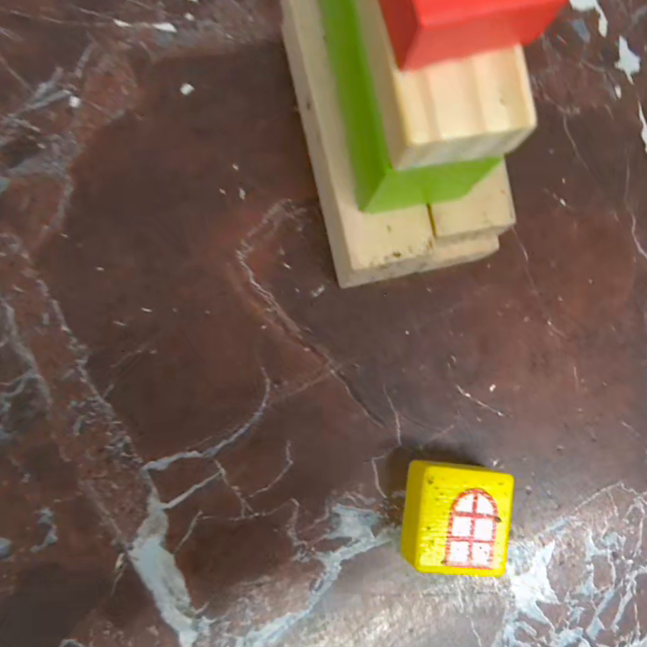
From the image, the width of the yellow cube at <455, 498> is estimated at 31 millimetres.
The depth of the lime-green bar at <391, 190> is 143 millimetres.
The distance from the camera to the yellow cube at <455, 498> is 175 millimetres.
